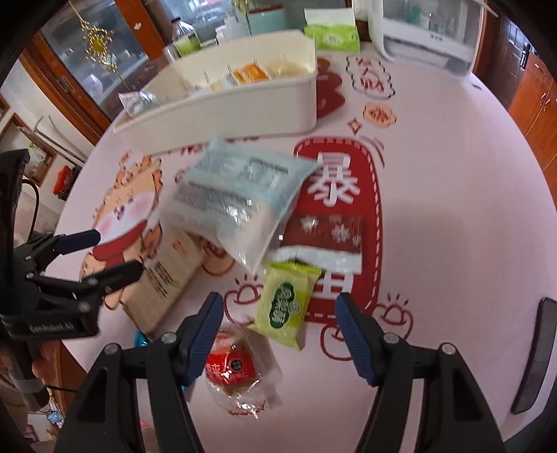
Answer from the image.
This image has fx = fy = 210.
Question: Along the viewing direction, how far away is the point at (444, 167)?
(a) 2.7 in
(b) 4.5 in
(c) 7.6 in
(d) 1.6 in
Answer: c

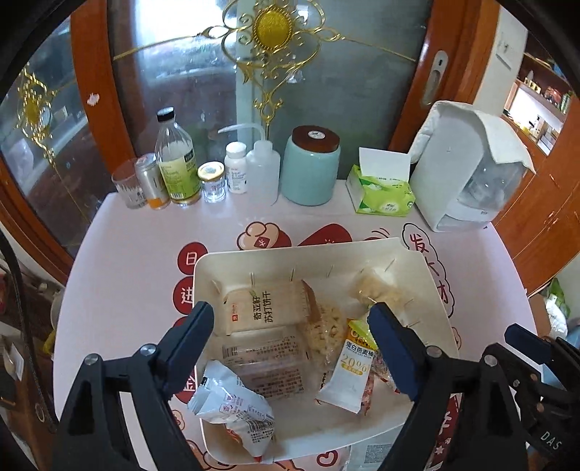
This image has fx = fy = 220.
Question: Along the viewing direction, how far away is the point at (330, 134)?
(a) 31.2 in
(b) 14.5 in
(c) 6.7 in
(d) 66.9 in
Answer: b

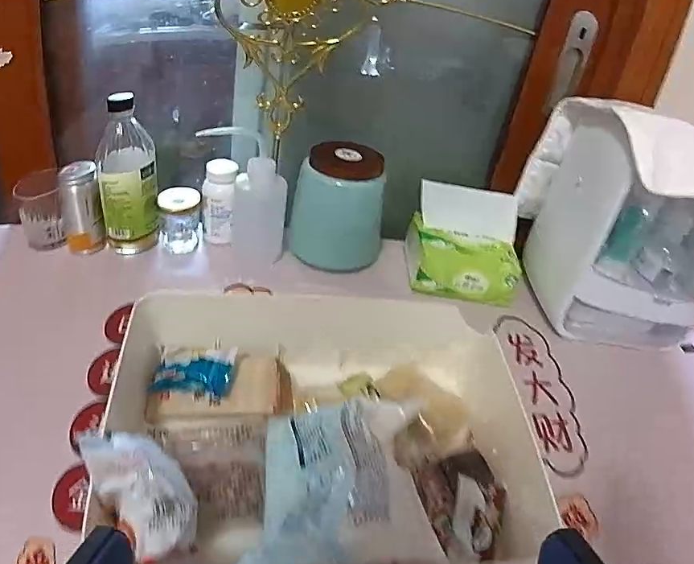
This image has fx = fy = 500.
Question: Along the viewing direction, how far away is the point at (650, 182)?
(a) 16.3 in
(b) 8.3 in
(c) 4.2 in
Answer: a

